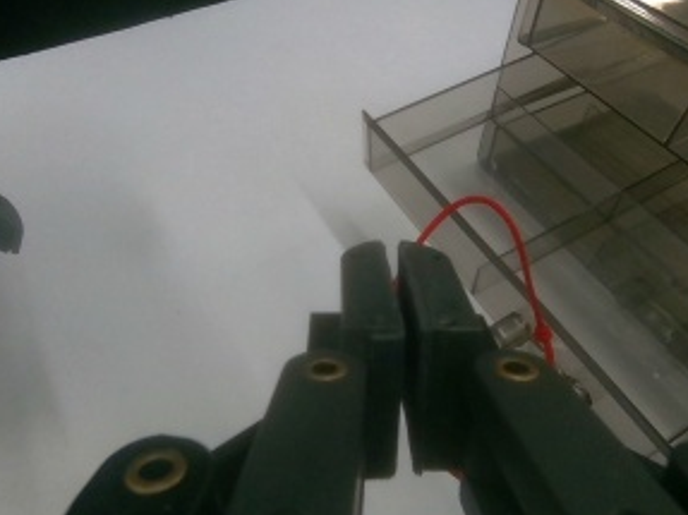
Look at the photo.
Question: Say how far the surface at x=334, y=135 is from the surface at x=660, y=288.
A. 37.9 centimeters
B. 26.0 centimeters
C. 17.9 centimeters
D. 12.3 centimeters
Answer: C

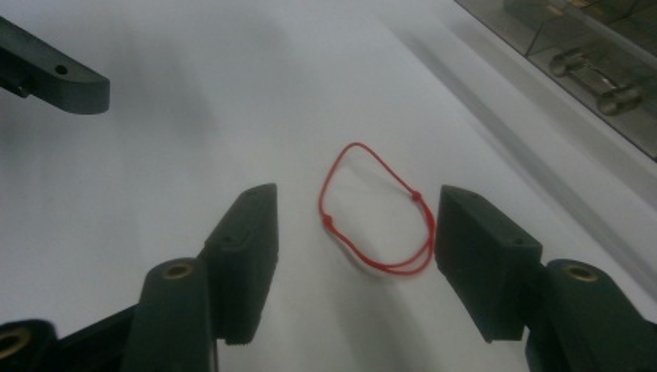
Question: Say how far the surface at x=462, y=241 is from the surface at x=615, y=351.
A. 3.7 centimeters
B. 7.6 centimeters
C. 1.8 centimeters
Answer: A

